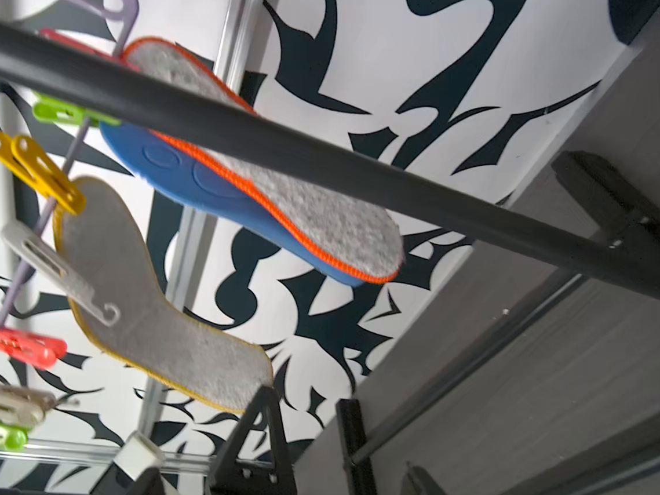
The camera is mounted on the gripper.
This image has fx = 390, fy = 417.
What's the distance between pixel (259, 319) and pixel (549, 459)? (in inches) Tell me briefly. Roughly 17.3 inches.
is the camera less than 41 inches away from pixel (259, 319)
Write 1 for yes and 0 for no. 1
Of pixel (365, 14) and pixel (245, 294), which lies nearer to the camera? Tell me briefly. It looks like pixel (365, 14) is nearer.
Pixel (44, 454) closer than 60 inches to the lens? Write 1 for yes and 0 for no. 1
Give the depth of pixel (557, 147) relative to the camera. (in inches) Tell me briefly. About 20.7 inches.
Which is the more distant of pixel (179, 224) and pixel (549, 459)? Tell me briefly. It's pixel (179, 224).
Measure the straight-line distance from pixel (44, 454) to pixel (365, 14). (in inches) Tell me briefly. About 39.2 inches, straight-line.
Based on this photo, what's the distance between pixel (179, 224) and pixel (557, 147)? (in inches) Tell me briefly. Estimated: 19.6 inches.
